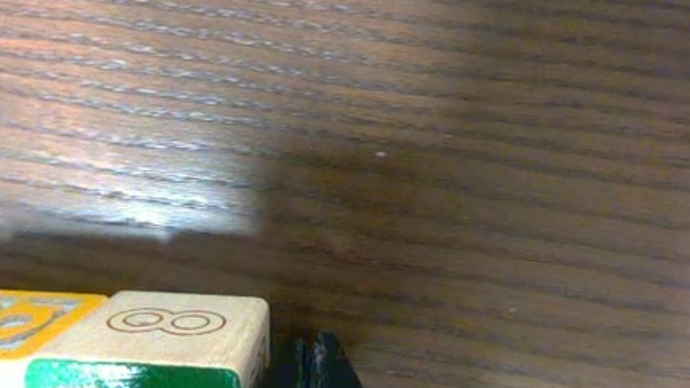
In three-dimensional space, how far apart are point (127, 191) and point (320, 230)? Roughly is fine. Reply in plain English. The Euclidean distance from point (127, 191) to point (320, 230) measures 4cm.
depth from camera for point (320, 230)
Roughly is fine. Reply in plain English. Point (320, 230) has a depth from the camera of 10cm.
How far away from the viewer does point (127, 191) sit? Roughly is fine. Reply in plain English. The picture puts point (127, 191) at a depth of 9cm.
How long would a straight line from point (138, 189) to point (430, 143) be? Roughly is fine. Reply in plain English. Point (430, 143) lies at a distance from point (138, 189) of about 5cm.
Report the depth value at point (623, 98). Roughly is fine. Reply in plain English. Relative to the camera, point (623, 98) sits at a depth of 9cm.
point (220, 222) further than 6.9cm from cam
(Y/N) Y
How far away from the viewer does point (430, 143) sit? Roughly is fine. Reply in plain English. Point (430, 143) lies at roughly 9cm from the camera.
camera to point (546, 44) distance pls
Roughly is fine. Reply in plain English. Seen from the camera, point (546, 44) lies at a depth of 9cm.
